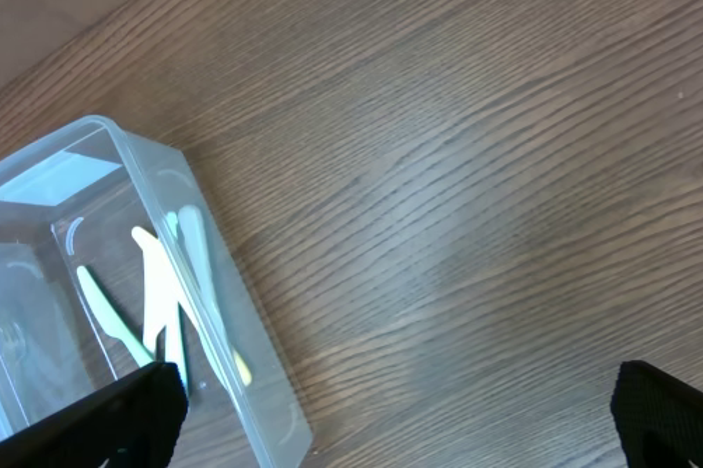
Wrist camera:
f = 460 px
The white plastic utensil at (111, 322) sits 425 mm from the camera.
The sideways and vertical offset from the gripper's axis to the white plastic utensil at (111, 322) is 267 mm left and 198 mm down.
